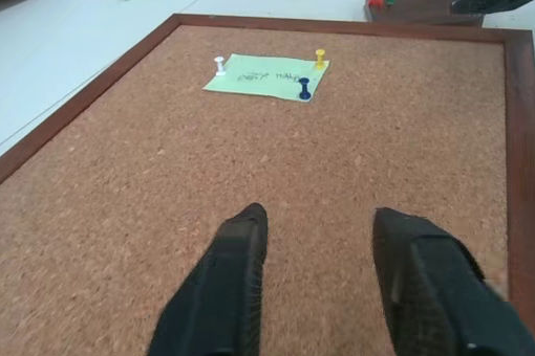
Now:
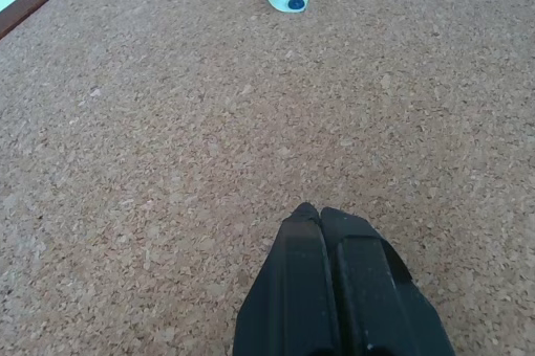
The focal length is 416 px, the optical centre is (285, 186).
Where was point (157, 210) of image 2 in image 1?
[202, 236]
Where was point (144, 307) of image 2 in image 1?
hidden
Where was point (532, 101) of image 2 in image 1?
[450, 182]
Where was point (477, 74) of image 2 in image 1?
[419, 161]
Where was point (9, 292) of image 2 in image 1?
[110, 279]
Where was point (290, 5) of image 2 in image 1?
[300, 96]
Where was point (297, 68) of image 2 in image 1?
[300, 146]
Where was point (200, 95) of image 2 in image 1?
[233, 160]
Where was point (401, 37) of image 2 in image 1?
[374, 128]
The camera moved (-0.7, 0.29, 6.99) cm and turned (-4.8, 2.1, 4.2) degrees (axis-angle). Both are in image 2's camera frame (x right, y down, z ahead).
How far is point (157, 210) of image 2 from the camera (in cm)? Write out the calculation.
In image 1: (202, 236)
Lens distortion: small
Without the rotation = (202, 236) rotated by (4.8, -2.1, -4.2) degrees = (189, 208)
Shift in x = 189 - 157 = 32 px
Pixels from centre = 189 - 285 = -96 px
Depth = (focal length · move right - pixels from centre · move ahead) / shift = (416 · (-0.7) - (-96) · 6.99) / 32 = (-291.2 - (-671.04)) / 32 = 379.84 / 32 = 11.9 cm
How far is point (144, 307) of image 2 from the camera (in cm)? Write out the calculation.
In image 1: hidden, so can't triangulate
Depth ≈ 9.9 cm
